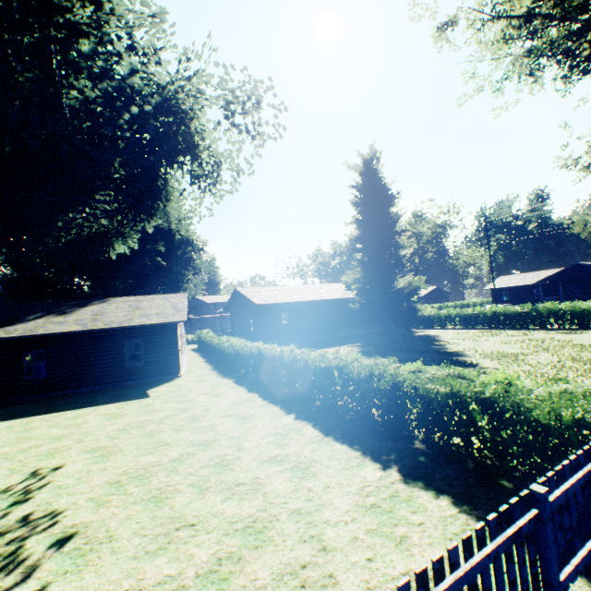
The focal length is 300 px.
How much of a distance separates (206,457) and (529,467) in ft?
22.1

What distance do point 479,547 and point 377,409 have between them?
215 inches

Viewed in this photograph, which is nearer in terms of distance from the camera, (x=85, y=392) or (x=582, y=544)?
(x=582, y=544)

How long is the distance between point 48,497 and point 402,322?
27511mm

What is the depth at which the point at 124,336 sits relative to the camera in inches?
715

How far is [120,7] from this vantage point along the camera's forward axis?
8.46 metres

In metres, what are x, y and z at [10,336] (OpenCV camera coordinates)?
(-14.83, 2.14, 15.38)

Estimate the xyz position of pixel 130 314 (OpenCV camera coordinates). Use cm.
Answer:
(-1059, 122, 1898)

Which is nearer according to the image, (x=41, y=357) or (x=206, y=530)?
(x=206, y=530)

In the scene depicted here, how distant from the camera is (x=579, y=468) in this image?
363 centimetres

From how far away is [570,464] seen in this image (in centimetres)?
355

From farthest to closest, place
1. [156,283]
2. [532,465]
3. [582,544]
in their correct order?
[156,283]
[532,465]
[582,544]

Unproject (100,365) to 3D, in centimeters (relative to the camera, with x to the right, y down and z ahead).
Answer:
(-1166, 416, 1764)

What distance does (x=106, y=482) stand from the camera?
22.1 ft

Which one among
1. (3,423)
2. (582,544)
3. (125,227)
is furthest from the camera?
(125,227)

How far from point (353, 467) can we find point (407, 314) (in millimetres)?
25284

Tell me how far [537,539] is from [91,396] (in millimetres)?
18671

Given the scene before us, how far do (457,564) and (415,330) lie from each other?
3512 cm

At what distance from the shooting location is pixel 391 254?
103 ft

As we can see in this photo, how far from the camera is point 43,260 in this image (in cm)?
3159

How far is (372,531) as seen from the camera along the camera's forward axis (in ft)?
14.8

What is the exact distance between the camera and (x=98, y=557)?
178 inches

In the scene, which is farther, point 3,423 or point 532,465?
point 3,423
